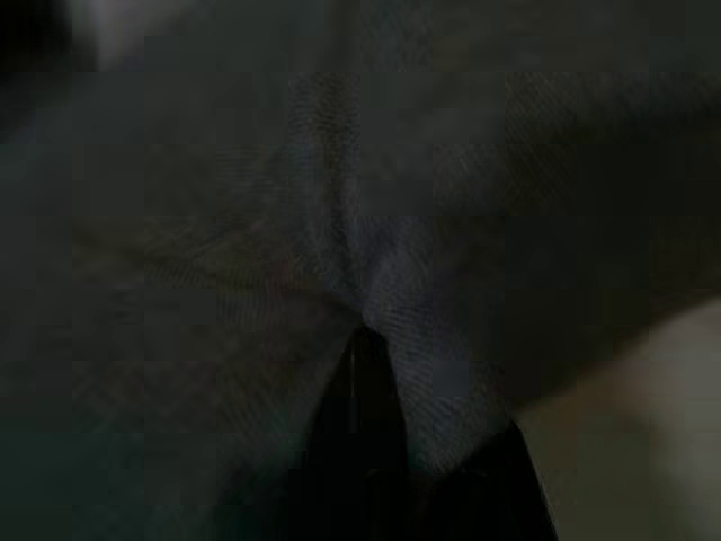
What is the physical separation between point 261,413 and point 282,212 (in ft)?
0.15

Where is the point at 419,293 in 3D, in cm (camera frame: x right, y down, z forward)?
(1.2, 0.6, 8.9)

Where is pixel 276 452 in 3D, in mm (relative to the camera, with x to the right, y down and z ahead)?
(-16, 37, 89)

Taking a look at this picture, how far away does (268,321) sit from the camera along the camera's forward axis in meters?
0.10

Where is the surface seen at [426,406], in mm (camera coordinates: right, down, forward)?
(11, 24, 77)

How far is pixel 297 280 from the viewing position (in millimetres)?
106

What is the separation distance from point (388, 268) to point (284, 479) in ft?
0.15

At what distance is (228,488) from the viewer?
0.09m

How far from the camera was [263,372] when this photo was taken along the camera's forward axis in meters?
0.10

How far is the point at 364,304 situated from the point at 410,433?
0.03 m

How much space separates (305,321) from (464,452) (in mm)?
46

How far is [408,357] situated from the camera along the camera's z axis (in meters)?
0.08

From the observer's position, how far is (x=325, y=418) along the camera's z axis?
3.12 inches

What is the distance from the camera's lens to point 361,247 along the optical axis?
98 millimetres

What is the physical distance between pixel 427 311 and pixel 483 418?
22mm

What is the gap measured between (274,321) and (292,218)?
0.02 m

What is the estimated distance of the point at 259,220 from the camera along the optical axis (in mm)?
107

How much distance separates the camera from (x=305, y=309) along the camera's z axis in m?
0.10
